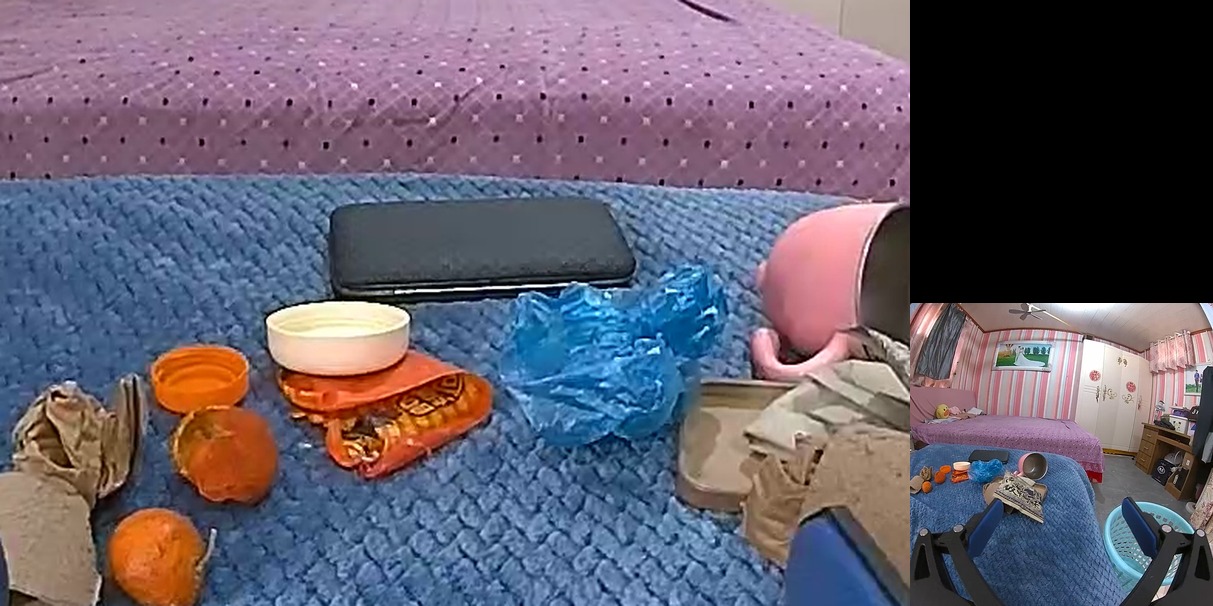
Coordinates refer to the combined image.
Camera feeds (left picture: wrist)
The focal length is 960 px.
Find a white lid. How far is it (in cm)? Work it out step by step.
Pixel: (339, 337)
Edge pixels: (265, 338), (411, 338)
Size in pixels = 411 - 265 = 146 px
True size ~ 6.0 cm
Depth = focal length * true size / size in pixels = 960 * 6.0 / 146 = 39.5 cm
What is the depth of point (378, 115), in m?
1.102
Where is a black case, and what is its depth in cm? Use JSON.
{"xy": [475, 245], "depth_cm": 48.8}
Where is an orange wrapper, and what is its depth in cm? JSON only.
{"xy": [399, 420], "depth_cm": 35.9}
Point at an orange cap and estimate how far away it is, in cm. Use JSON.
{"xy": [198, 376], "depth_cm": 39.1}
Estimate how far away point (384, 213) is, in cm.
51.2
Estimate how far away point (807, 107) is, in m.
1.069
